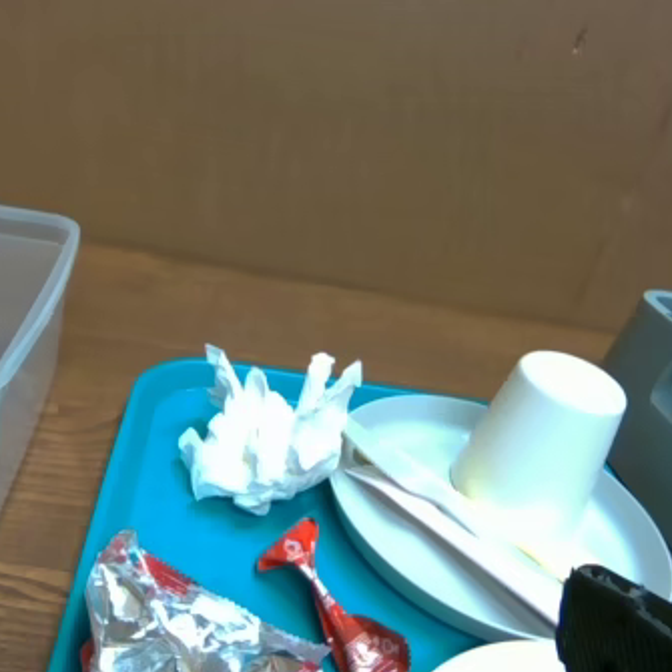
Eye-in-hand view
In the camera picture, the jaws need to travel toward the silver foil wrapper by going down.
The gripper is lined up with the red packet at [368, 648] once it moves 0.048 meters to the right and 0.151 meters down.
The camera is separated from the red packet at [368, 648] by 0.266 meters.
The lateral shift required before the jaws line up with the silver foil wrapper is 0.021 meters to the left.
